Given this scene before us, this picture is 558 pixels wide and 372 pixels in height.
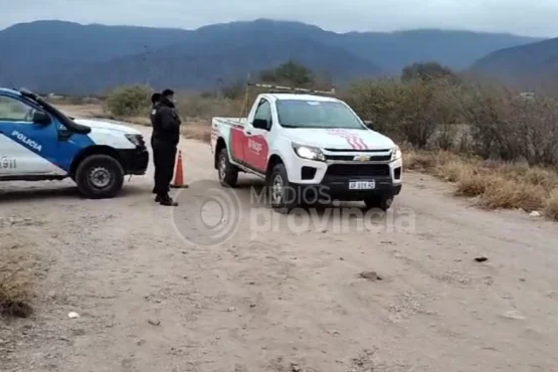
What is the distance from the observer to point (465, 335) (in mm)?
5589

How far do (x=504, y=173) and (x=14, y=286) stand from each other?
11000mm

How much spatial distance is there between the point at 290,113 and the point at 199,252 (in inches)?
149

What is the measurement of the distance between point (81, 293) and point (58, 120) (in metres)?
5.32

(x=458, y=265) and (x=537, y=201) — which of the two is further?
(x=537, y=201)

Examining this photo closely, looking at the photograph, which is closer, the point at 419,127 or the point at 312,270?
the point at 312,270

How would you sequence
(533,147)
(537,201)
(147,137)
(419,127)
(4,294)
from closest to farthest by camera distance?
(4,294)
(537,201)
(533,147)
(419,127)
(147,137)

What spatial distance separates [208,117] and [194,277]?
36967 millimetres

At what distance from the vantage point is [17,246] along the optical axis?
8089 mm

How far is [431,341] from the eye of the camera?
5.46 m

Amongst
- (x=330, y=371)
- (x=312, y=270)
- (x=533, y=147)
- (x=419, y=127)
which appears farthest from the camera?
(x=419, y=127)

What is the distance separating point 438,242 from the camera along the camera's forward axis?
28.7 feet

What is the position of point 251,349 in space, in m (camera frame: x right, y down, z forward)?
(-0.20, 1.18, 5.28)

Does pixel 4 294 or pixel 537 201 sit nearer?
pixel 4 294

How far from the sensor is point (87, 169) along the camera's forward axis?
37.3 ft

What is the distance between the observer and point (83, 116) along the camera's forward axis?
46.7 meters

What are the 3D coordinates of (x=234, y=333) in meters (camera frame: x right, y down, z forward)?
(-0.34, 1.12, 5.59)

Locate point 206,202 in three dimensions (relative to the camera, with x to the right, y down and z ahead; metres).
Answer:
(-1.13, 0.26, 11.47)

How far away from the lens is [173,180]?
13.7 m

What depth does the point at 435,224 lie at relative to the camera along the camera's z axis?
32.5ft

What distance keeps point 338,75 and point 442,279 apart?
24.1m

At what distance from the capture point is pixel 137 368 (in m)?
4.91

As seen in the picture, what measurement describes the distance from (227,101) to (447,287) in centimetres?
3711
